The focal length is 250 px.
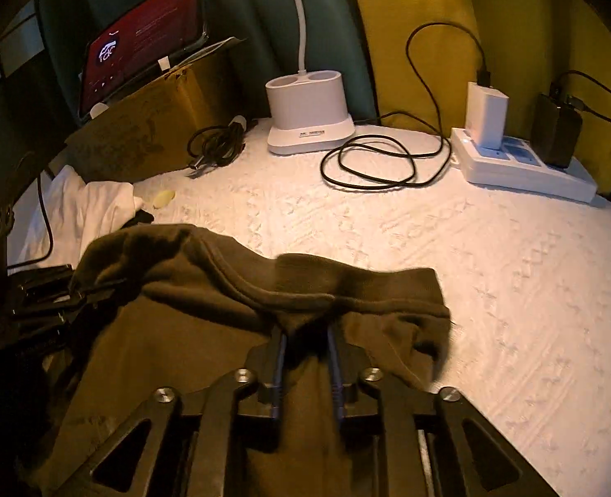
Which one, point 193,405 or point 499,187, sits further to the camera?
point 499,187

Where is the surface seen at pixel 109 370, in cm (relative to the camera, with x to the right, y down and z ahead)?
(-13.0, 7.8, 11.5)

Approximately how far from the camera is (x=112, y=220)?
0.208 meters

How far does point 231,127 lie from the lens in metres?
0.301

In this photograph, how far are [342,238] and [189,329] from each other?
0.389 feet

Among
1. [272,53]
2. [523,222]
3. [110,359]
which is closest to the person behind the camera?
[110,359]

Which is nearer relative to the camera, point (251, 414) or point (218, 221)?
point (251, 414)

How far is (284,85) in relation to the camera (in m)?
0.250

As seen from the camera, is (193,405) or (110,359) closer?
(193,405)

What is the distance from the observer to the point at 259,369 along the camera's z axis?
8.3 centimetres

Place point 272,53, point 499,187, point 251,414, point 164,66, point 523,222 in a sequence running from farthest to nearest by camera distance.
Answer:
point 272,53 → point 164,66 → point 499,187 → point 523,222 → point 251,414

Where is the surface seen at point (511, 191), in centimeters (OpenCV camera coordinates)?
(19.5, -5.7, 17.7)

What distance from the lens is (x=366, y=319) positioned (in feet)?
0.388

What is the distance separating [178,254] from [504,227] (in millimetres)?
247

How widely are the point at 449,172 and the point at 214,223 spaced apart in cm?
22.5

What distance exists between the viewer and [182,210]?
241 millimetres

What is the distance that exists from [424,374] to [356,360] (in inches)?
1.58

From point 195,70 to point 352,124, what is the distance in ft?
0.668

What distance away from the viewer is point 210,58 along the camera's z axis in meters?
0.243

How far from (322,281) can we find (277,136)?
0.733 feet

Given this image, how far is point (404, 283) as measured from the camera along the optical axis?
0.418 ft

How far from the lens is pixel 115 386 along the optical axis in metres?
0.108

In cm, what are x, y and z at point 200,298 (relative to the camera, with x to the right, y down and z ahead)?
(-6.4, 2.9, 14.2)
